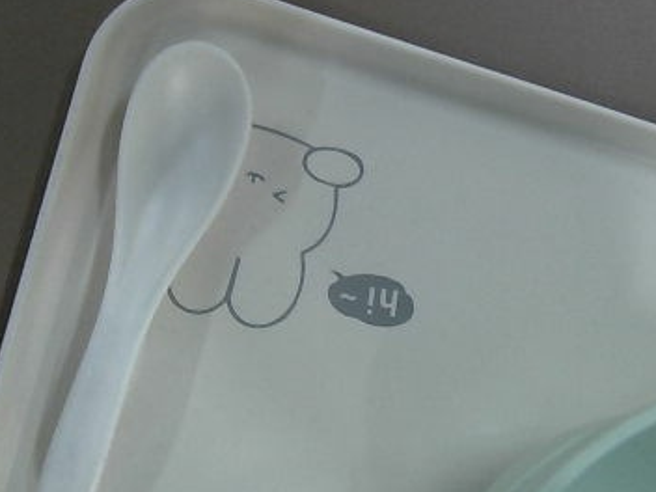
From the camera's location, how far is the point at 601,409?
285mm

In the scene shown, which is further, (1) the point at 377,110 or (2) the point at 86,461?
(1) the point at 377,110

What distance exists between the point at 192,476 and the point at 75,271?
7.4 centimetres

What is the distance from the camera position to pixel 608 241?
286mm

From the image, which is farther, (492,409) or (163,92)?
(492,409)

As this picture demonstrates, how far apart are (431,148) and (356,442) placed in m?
0.098

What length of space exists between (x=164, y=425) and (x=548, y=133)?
15.6cm

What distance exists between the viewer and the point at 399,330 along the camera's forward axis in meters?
0.279

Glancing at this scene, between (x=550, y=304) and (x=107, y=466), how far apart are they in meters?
0.152

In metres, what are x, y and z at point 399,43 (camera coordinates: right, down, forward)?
(0.023, -0.063, 0.276)

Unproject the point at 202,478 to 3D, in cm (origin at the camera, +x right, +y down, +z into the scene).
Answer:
(-4.0, 7.4, 27.4)

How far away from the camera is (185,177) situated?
10.39 inches

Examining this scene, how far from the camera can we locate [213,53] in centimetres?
25.3

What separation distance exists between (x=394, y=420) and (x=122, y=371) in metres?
0.087

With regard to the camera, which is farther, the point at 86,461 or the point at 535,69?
the point at 535,69

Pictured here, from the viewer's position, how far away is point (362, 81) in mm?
279

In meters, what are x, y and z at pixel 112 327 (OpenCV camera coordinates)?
(-0.063, 0.024, 0.258)

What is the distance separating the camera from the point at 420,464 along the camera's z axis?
28.0 cm

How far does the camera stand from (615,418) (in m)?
0.285

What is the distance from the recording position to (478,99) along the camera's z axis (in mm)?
282

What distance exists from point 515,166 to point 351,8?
0.240 feet
